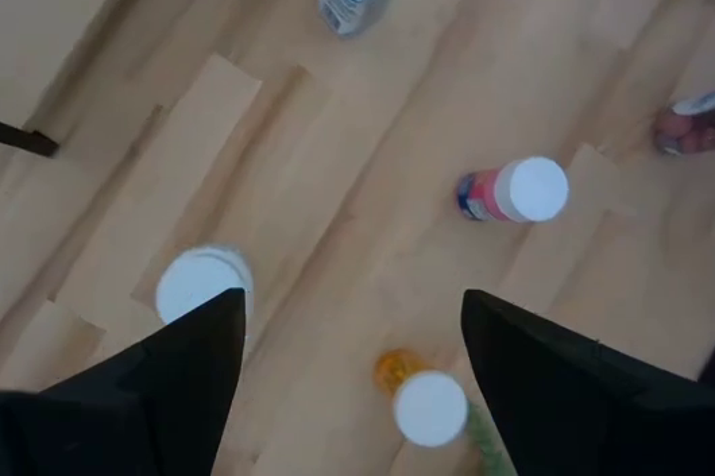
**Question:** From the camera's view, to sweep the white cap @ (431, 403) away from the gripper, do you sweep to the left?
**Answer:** No.

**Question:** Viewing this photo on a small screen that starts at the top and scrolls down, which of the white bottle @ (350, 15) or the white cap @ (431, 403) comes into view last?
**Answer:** The white cap.

